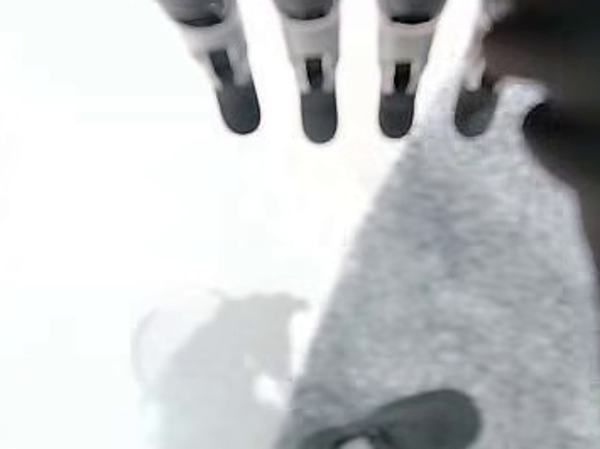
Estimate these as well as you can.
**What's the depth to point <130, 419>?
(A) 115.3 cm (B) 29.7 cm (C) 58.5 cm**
(C)

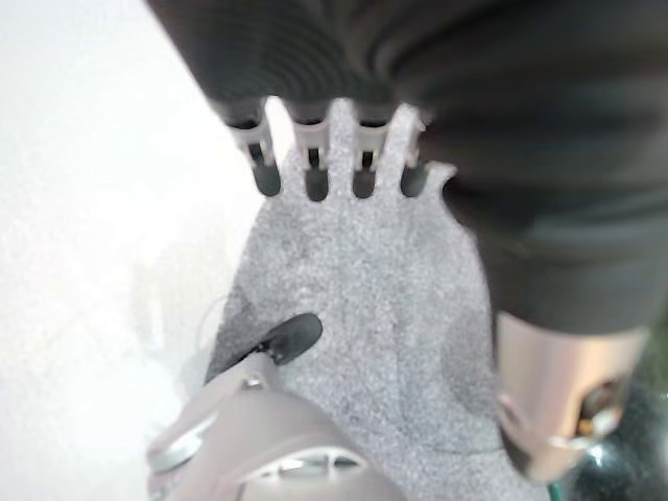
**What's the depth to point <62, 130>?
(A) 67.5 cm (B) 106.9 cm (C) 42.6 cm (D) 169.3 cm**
(A)

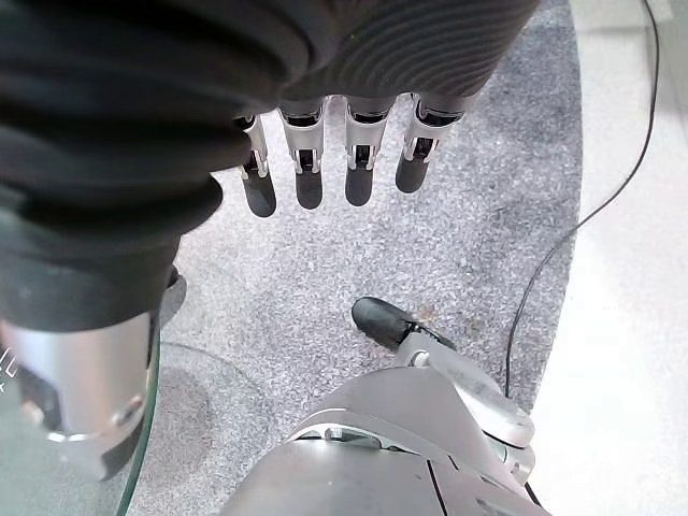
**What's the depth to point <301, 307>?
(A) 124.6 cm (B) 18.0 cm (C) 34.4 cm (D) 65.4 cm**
(D)

